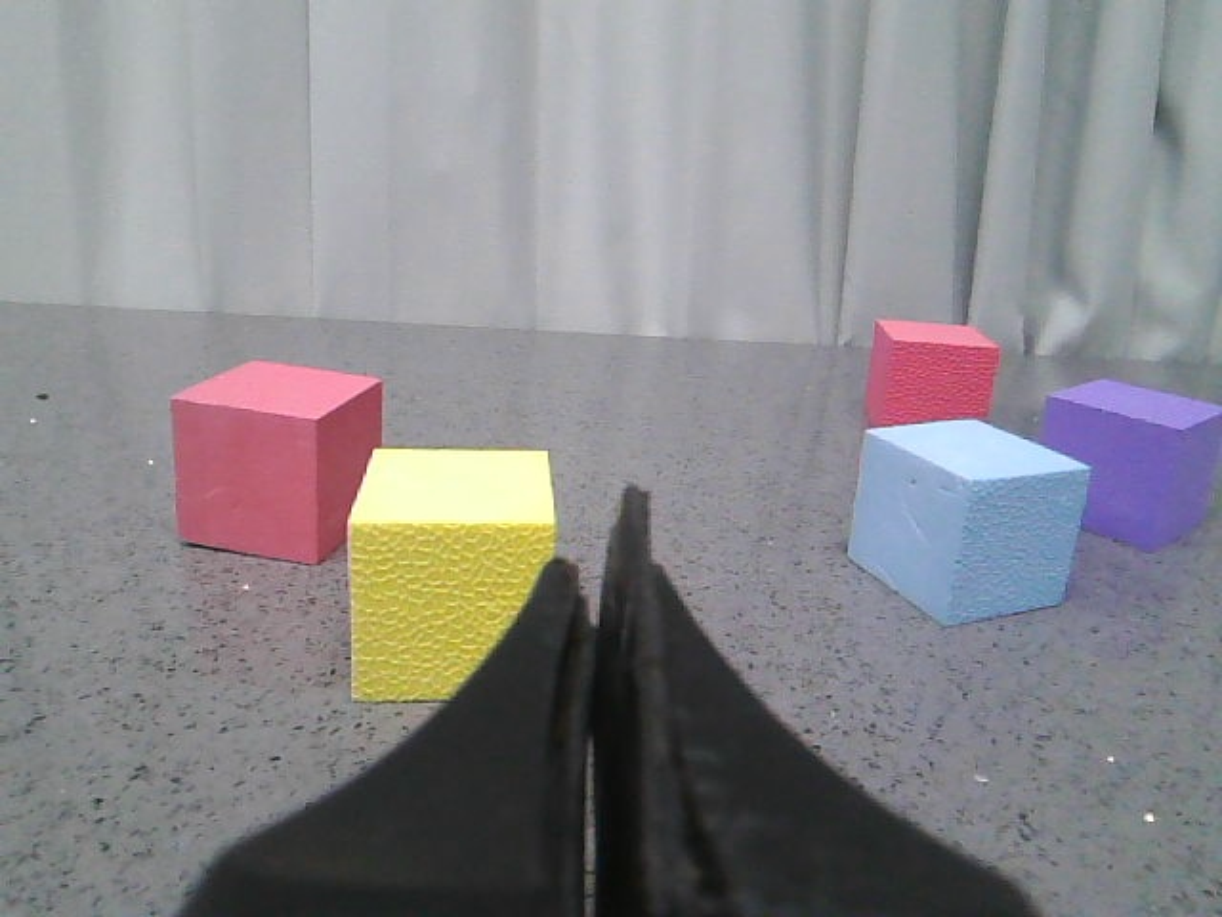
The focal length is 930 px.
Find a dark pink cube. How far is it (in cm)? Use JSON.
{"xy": [273, 438], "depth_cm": 35.5}
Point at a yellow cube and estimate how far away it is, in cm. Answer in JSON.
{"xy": [451, 526], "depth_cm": 27.1}
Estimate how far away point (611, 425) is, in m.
0.56
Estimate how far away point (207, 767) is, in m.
0.26
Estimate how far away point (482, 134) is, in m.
0.75
